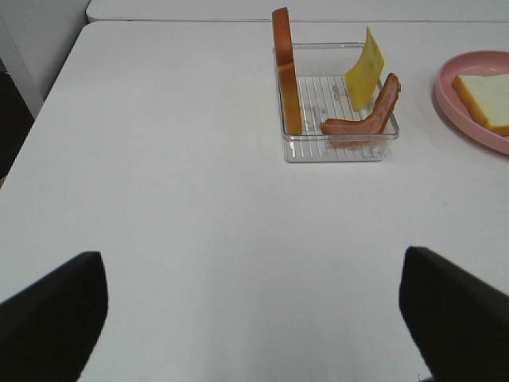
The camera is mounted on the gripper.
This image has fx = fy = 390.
Along where the gripper points, the separation between its tips and the longer bacon strip at [374, 125] is 37.8 cm.
With respect to the fingers, the longer bacon strip at [374, 125] is located on the right.
